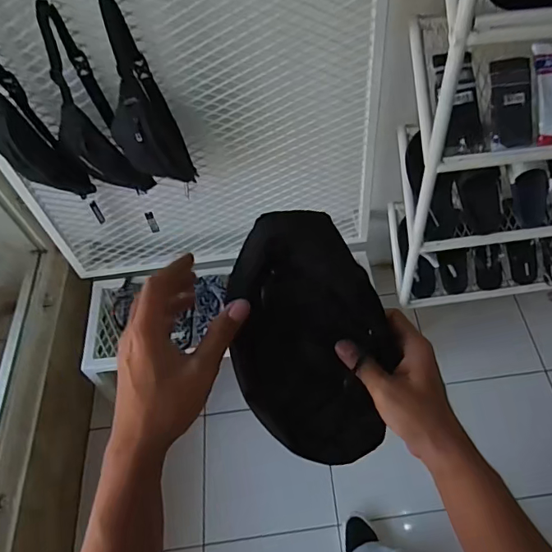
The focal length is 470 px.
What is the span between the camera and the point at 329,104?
3.842 ft

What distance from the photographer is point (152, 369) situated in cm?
35.9

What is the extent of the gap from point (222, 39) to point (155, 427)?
0.948 m

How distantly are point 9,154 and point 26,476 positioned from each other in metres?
0.810

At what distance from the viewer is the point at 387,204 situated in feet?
4.872

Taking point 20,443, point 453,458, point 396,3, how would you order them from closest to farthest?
point 453,458
point 396,3
point 20,443

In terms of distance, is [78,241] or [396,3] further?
[78,241]

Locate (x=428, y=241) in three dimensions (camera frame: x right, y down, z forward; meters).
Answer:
(0.418, -0.089, 1.238)

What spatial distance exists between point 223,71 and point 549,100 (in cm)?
72.8

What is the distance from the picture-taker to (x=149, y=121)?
3.710 ft

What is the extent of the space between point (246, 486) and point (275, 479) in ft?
0.312

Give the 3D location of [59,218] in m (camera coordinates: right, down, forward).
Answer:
(-0.599, -0.155, 1.418)

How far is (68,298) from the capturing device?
1588 millimetres

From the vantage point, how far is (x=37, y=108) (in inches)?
45.96

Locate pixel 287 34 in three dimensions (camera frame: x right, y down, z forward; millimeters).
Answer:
(34, -510, 1050)

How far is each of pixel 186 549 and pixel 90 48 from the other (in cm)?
129.3

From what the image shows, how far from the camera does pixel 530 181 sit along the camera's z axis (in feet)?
4.003

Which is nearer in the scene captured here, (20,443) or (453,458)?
(453,458)

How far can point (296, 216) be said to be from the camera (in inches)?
15.57

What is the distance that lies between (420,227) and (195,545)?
111.3 cm

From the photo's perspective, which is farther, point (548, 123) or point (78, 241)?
point (78, 241)

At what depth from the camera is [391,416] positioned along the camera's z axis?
37.5 cm

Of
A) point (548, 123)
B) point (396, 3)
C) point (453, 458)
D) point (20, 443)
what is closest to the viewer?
point (453, 458)
